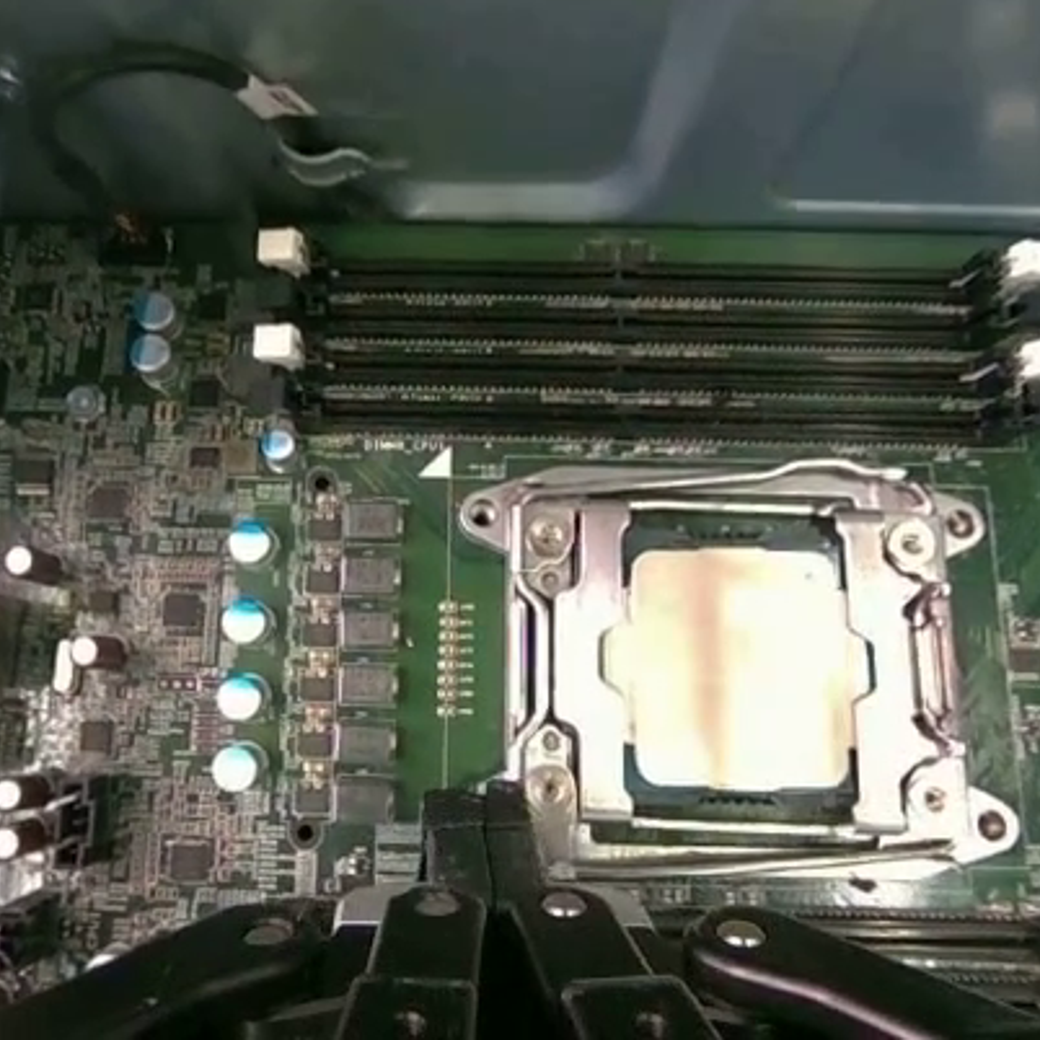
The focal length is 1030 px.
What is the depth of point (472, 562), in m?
0.20
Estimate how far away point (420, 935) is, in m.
0.10
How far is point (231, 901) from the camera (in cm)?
18.6
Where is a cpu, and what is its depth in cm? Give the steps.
Location: (738, 666)
Opposite edges: (601, 670), (865, 670)
Span in pixels = 865 - 601 = 264 px
Real span ~ 4.9 cm
Depth = focal length * real span / span in pixels = 1030 * 4.9 / 264 = 19.1 cm
